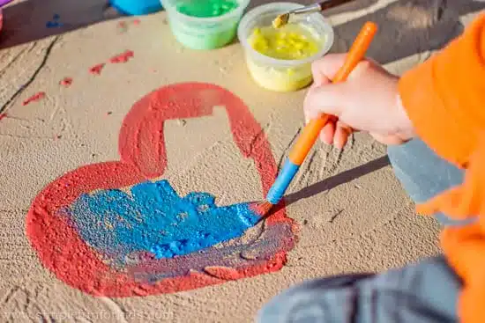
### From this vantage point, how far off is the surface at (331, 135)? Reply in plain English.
The depth of the surface at (331, 135) is 68.8 centimeters.

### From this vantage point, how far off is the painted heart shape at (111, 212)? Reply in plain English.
The depth of the painted heart shape at (111, 212) is 77.2 centimeters.

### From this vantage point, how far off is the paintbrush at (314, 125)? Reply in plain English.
The depth of the paintbrush at (314, 125) is 69.0 centimeters.

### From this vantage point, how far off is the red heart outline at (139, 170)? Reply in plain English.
The depth of the red heart outline at (139, 170) is 80.3 centimeters.

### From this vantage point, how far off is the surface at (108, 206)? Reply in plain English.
The depth of the surface at (108, 206) is 77.6 centimeters.

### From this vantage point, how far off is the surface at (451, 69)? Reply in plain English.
The depth of the surface at (451, 69) is 59.3 centimeters.

